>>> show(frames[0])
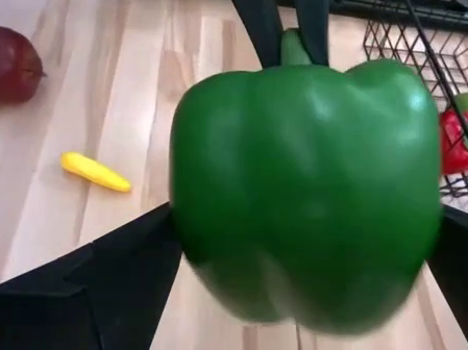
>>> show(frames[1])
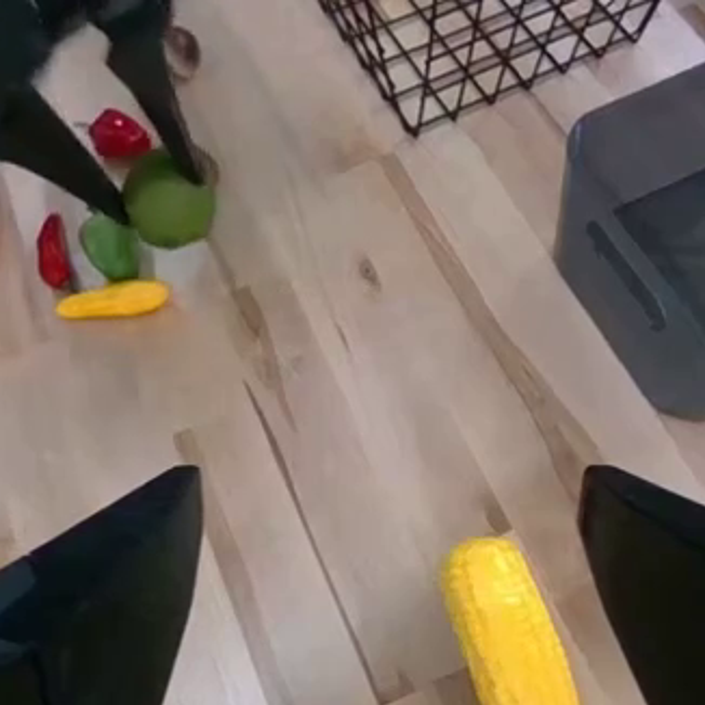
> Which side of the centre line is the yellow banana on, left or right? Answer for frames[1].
Right
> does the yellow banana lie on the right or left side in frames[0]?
Left
